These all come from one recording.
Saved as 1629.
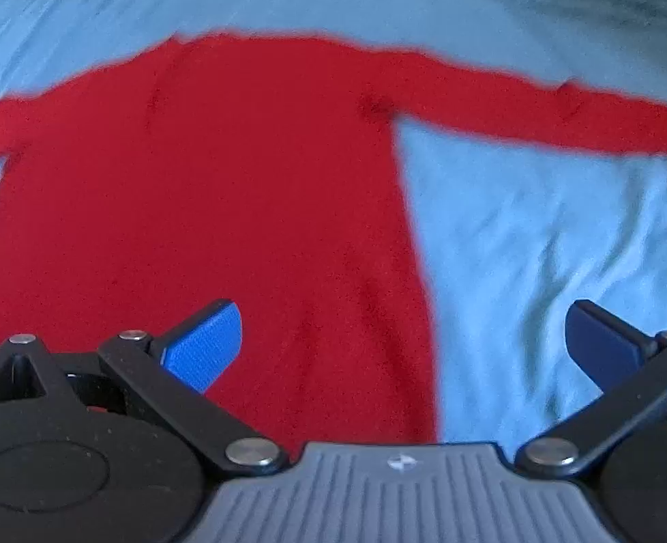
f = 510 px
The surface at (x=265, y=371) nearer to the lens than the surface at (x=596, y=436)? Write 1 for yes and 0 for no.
0
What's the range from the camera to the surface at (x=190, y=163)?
0.509 metres or so.
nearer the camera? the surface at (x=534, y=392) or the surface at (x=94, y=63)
The surface at (x=534, y=392) is closest.
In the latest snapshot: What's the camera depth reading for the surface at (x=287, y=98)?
It's 0.568 metres away.
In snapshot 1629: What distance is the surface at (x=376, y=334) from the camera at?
Estimated at 0.398 metres.
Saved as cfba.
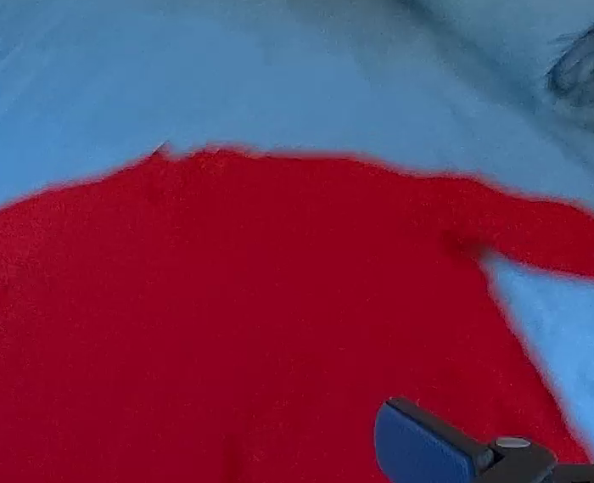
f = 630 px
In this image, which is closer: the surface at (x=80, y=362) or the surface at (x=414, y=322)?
The surface at (x=80, y=362) sits closer.
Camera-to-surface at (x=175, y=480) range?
I'd say 0.374 metres.
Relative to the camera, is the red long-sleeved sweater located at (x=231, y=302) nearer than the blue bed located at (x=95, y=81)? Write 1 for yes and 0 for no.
1
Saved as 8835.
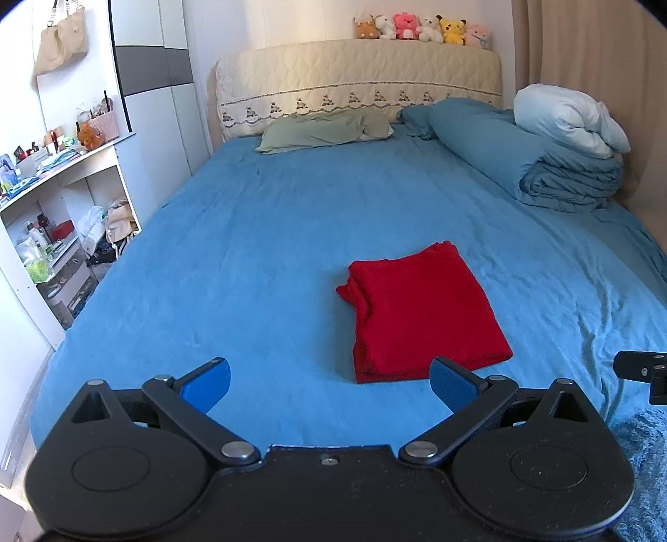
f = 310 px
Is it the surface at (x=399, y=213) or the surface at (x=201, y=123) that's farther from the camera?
The surface at (x=201, y=123) is the farther one.
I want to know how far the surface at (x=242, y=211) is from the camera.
Maybe 0.848 metres.
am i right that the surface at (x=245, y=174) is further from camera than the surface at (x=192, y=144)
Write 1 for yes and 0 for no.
0
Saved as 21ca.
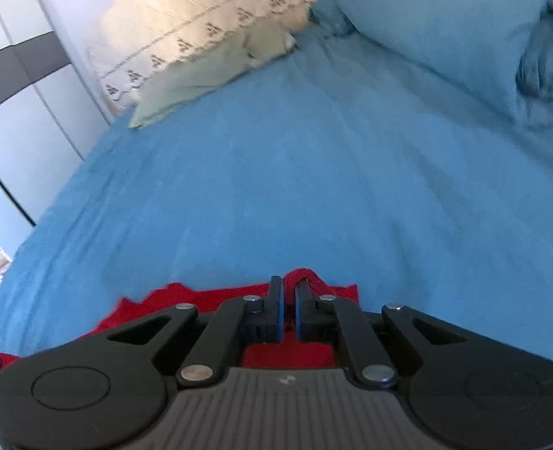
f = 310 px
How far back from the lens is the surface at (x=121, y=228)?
Depth: 0.514 metres.
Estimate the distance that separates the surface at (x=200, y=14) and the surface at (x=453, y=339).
That's roughly 1.437 metres.
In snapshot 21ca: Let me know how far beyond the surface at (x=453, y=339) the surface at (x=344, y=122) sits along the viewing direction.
The surface at (x=344, y=122) is 0.376 metres farther back.
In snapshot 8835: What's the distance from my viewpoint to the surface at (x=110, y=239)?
Around 1.051 metres.
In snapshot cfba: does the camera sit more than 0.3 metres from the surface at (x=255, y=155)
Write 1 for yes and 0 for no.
1
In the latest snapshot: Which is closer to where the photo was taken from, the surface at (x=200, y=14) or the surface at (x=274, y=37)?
Going with the surface at (x=274, y=37).
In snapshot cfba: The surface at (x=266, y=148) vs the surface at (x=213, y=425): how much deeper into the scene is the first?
Something like 0.302 metres.
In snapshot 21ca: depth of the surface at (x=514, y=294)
The surface at (x=514, y=294) sits about 0.174 metres away.
